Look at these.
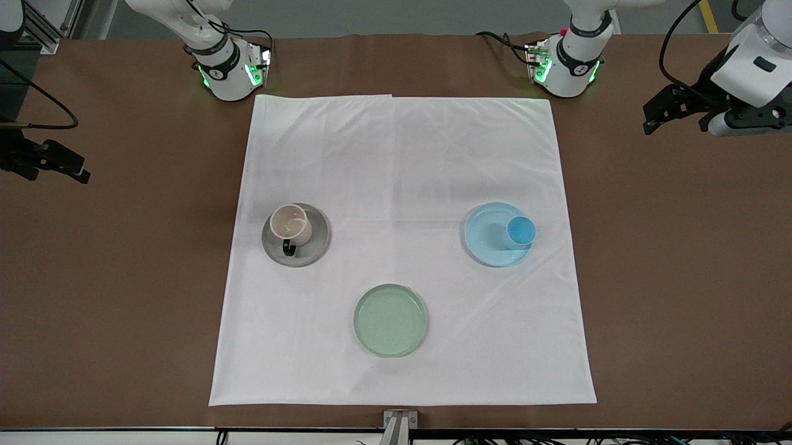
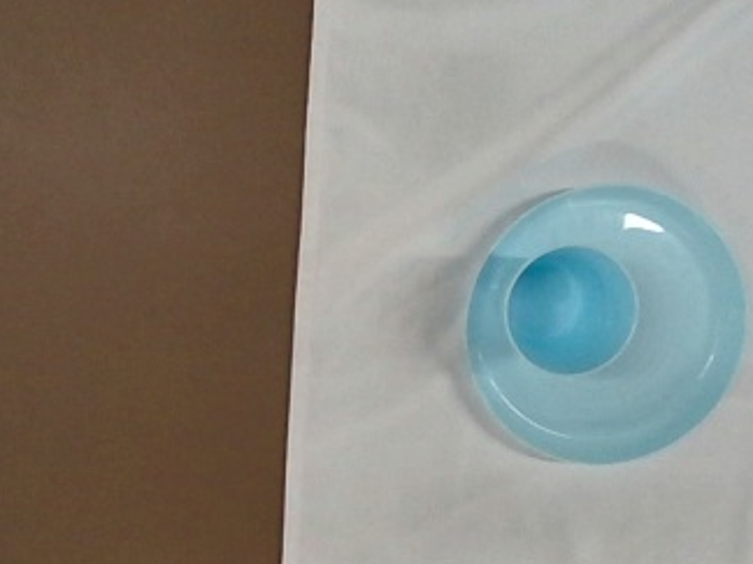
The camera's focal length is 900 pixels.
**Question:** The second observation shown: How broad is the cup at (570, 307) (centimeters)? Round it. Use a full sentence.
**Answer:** The span of the cup at (570, 307) from edge to edge is 8 centimeters.

